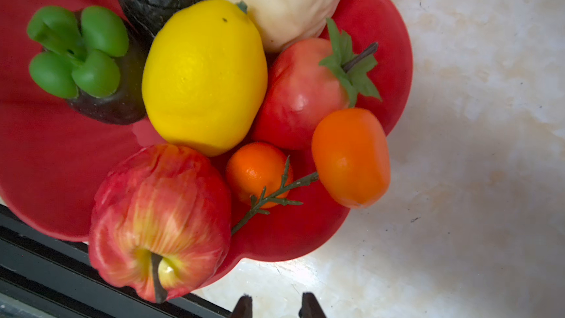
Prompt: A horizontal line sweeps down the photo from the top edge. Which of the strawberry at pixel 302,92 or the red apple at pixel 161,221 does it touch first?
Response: the strawberry

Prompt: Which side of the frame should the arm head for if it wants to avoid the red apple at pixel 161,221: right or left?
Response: right

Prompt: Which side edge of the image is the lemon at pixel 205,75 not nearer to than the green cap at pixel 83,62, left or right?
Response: left

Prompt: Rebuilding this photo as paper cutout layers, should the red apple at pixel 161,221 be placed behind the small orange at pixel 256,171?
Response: no

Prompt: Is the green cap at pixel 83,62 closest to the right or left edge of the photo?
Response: left

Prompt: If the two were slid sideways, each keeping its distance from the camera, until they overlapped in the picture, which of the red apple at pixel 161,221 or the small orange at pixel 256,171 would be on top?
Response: the red apple

